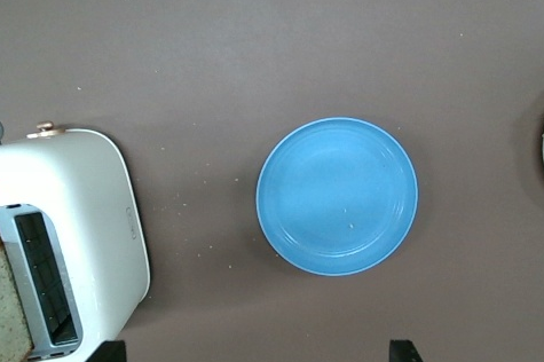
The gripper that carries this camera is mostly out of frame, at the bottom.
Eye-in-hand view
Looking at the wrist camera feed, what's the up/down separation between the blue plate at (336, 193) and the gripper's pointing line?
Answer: Up: 13 mm
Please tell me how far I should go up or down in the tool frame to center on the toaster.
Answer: Up: 34 mm
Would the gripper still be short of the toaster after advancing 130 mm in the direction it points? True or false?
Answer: True
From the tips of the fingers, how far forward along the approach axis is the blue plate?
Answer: 395 mm
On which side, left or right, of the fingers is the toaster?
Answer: Left
